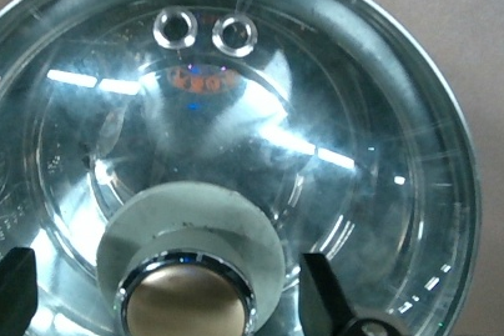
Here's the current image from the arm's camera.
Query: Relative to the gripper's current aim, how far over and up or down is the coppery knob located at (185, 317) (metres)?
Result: right by 0.006m and down by 0.004m
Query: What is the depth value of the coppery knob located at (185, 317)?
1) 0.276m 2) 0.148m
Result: 2) 0.148m
